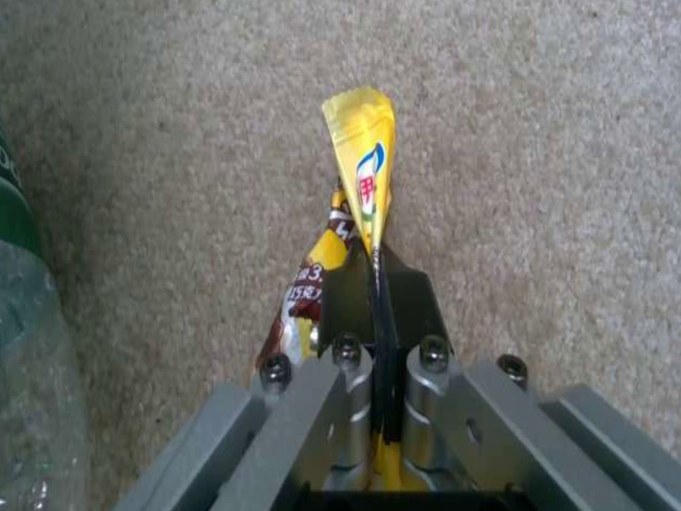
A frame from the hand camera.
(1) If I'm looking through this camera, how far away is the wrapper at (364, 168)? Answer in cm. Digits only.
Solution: 12.2
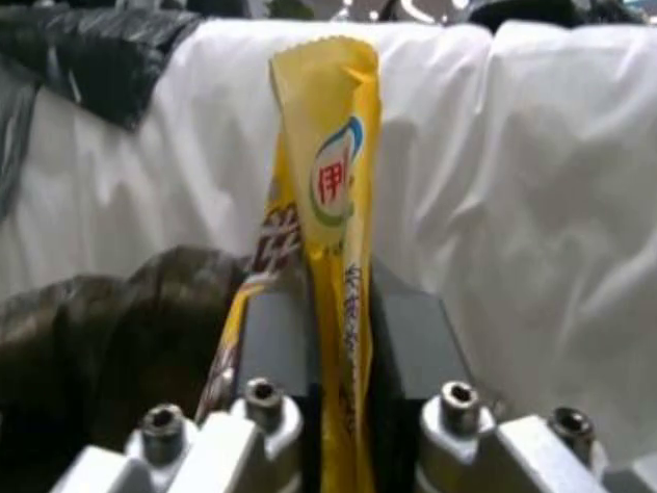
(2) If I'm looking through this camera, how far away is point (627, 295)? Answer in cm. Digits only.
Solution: 30.5
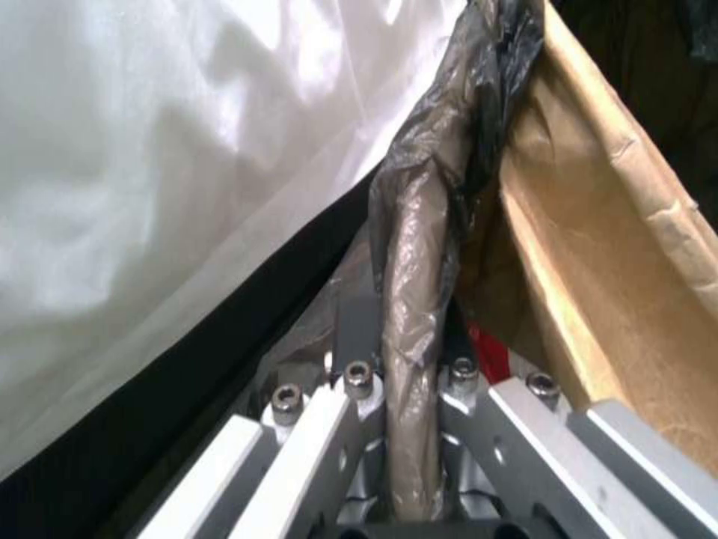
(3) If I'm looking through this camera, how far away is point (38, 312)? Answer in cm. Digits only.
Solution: 19.4
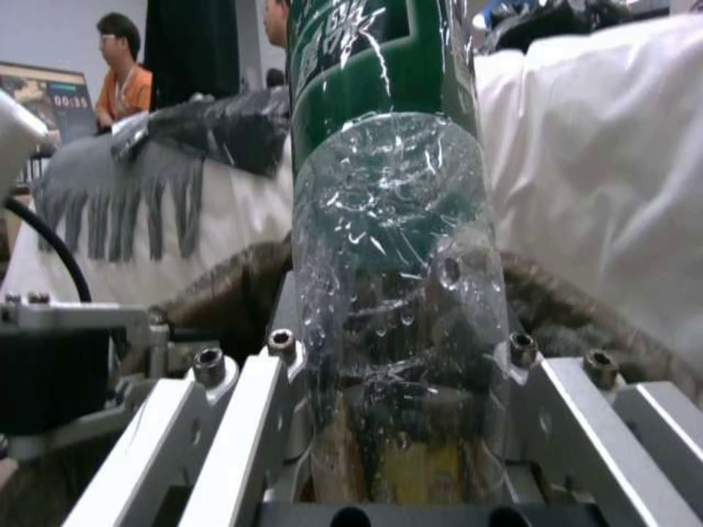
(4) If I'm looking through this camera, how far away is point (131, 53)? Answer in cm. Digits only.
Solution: 219.5
